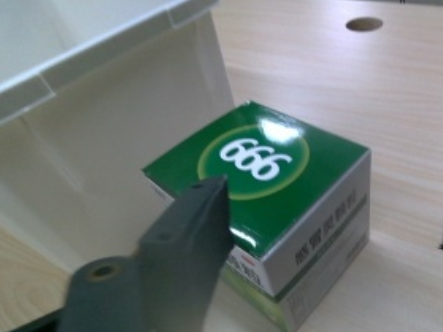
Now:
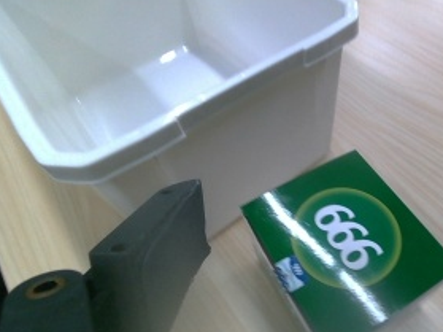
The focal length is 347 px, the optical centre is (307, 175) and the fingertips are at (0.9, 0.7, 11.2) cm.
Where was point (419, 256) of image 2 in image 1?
[329, 152]
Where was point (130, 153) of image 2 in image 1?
out of view
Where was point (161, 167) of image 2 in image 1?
[37, 140]
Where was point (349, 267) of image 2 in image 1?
[261, 180]
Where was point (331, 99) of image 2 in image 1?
[217, 64]
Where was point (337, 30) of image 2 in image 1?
out of view
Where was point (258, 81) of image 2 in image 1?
[126, 42]
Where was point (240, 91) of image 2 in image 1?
[109, 51]
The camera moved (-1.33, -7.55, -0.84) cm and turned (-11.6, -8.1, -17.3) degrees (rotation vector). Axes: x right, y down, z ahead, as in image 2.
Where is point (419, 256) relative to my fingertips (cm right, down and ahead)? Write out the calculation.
Same point in image 1: (329, 152)
Lens distortion: small
With the camera's turn undone = (329, 152) rotated by (11.6, 8.1, 17.3) degrees = (397, 95)
Disparity in y = 95 - 256 = -161 px
Pixels from centre = 95 - 175 = -80 px
Depth = (focal length · move down - pixels from centre · move ahead) / disparity = (347 · (-7.55) - (-80) · (-0.84)) / (-161) = (-2619.85 - 67.2) / (-161) = -2687.05 / (-161) = 16.7 cm
Right of the camera = (x - centre x) · depth / focal length = (419 - 307) · 16.7 / 347 = 5.4 cm
Down from the camera = (y - centre y) · depth / focal length = (256 - 175) · 16.7 / 347 = 3.9 cm
From the fingertips = (right, down, depth) - fingertips = (5.4, 3.9, 16.7) - (0.9, 0.7, 11.2) = (4.5, 3.2, 5.5) cm
Would the fingertips close on that exact spot? no
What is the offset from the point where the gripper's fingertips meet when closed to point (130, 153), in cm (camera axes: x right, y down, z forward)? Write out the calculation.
Same point in image 1: out of view, so can't triangulate
Depth by eye ≈ 14.6 cm
Right of the camera = (x - centre x) · depth / focal length = (130 - 307) · 14.6 / 347 = -7.4 cm
Down from the camera = (y - centre y) · depth / focal length = (153 - 175) · 14.6 / 347 = -0.9 cm
From the fingertips = (right, down, depth) - fingertips = (-7.4, -0.9, 14.6) - (0.9, 0.7, 11.2) = (-8.3, -1.6, 3.4) cm
Would the fingertips close on that exact spot? no
